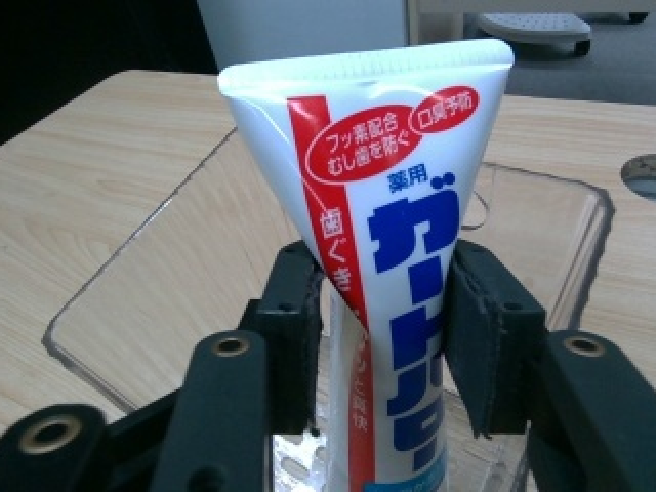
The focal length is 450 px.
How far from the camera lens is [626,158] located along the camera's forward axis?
270 mm

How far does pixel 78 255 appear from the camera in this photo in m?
0.304

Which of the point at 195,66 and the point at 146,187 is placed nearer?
the point at 146,187

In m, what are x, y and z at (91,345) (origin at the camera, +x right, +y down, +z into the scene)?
(-0.061, 0.026, 0.117)

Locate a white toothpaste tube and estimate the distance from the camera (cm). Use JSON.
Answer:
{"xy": [392, 234], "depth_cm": 8.1}

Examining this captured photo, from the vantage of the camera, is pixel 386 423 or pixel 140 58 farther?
pixel 140 58

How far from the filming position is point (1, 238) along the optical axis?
1.095ft

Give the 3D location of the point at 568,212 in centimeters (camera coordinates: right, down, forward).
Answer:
(13.8, -1.9, 24.9)

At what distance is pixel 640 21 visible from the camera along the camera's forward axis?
1687 mm

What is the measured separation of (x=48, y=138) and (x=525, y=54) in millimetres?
1717

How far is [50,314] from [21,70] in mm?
1213

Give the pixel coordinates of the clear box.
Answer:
[165,288]

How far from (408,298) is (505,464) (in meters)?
0.116

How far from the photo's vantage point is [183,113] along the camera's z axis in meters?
0.426

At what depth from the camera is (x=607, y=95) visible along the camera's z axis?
1.391m

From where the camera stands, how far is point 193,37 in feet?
5.212

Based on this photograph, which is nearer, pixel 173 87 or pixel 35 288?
pixel 35 288

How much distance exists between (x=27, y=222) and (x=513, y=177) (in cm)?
35.0

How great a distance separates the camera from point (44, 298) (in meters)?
0.280
